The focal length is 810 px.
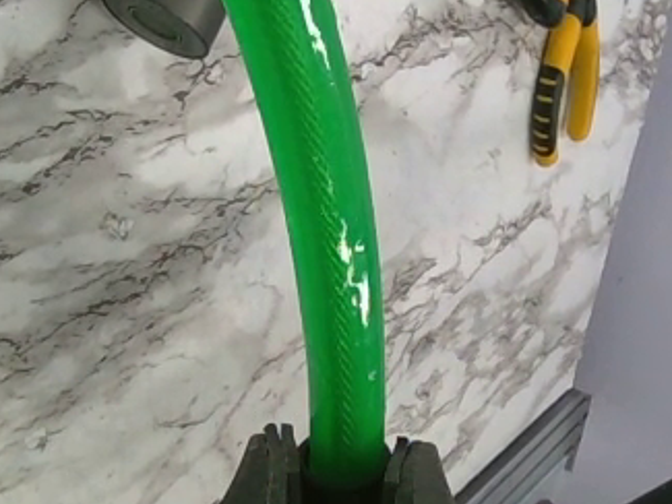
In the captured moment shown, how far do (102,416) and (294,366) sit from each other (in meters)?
0.100

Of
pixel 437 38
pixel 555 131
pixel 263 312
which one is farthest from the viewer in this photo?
pixel 555 131

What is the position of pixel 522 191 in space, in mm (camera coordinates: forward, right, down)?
(485, 111, -36)

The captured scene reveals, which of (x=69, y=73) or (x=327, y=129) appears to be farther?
(x=69, y=73)

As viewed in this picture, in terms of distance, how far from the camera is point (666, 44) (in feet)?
2.065

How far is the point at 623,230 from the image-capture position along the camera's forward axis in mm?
687

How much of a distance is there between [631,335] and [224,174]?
53.6 cm

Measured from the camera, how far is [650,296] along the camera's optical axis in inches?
27.10

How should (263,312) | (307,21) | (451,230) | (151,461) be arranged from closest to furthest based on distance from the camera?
(307,21) → (151,461) → (263,312) → (451,230)

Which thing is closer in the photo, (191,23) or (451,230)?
(191,23)

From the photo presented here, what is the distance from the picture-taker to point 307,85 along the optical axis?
103 millimetres

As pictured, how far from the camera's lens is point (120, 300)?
0.257m

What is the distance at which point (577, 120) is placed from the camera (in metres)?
0.486

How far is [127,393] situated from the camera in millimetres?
271

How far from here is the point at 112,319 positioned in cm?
25.7

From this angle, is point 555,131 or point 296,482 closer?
point 296,482

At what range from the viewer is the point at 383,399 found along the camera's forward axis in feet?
0.416

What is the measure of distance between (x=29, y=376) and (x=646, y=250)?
56.8 cm

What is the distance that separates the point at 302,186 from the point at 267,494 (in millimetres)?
41

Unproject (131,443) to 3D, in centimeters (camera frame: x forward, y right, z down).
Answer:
(28.0, -7.1, 6.6)

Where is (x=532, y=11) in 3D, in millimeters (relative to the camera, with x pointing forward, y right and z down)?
(389, 92, -112)

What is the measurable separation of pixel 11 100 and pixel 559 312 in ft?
1.611

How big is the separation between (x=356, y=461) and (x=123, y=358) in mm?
159
